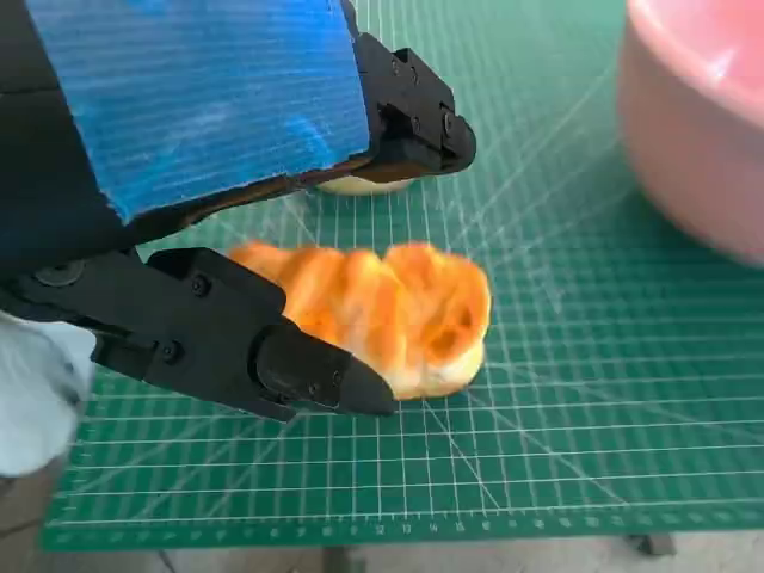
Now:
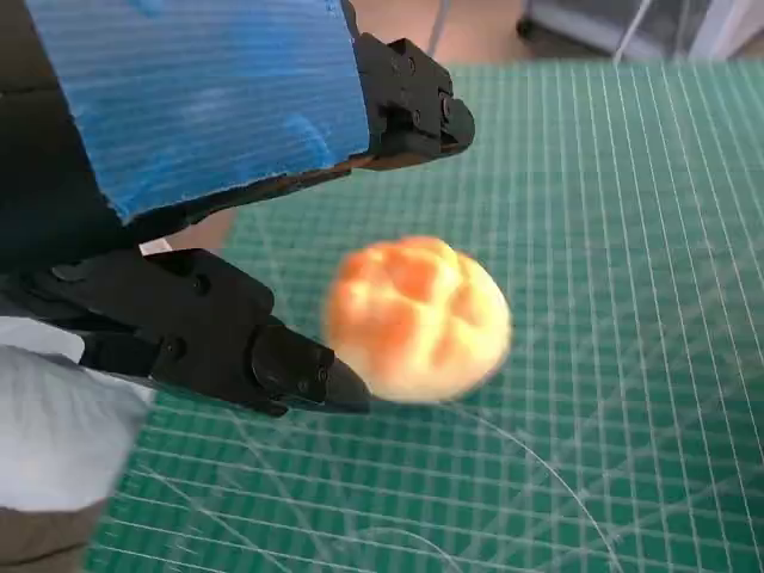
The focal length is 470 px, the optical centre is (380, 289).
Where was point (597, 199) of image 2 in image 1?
[485, 62]
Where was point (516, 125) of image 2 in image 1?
[416, 18]
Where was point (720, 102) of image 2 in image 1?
[564, 0]
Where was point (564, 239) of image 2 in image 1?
[464, 87]
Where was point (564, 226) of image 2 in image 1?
[463, 79]
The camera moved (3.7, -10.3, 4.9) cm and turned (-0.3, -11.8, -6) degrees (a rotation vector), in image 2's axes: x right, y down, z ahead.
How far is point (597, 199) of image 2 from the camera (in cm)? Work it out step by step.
In image 1: (485, 62)
Lens distortion: small
Corrected for the turn = (485, 62) rotated by (0.3, 11.8, 6) degrees = (620, 60)
Shift in y = 60 - 199 = -139 px
Pixels from centre = 60 - 289 = -229 px
Depth = (focal length * move down - pixels from centre * move ahead) / shift = (470 * (-10.3) - (-229) * 4.9) / (-139) = (-4841 - (-1122.1)) / (-139) = -3718.9 / (-139) = 26.8 cm
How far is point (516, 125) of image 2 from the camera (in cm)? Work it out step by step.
In image 1: (416, 18)
Lens distortion: small
Corrected for the turn = (416, 18) rotated by (0.3, 11.8, 6) degrees = (547, 13)
Shift in y = 13 - 125 = -112 px
Pixels from centre = 13 - 289 = -276 px
Depth = (focal length * move down - pixels from centre * move ahead) / shift = (470 * (-10.3) - (-276) * 4.9) / (-112) = (-4841 - (-1352.4)) / (-112) = -3488.6 / (-112) = 31.1 cm
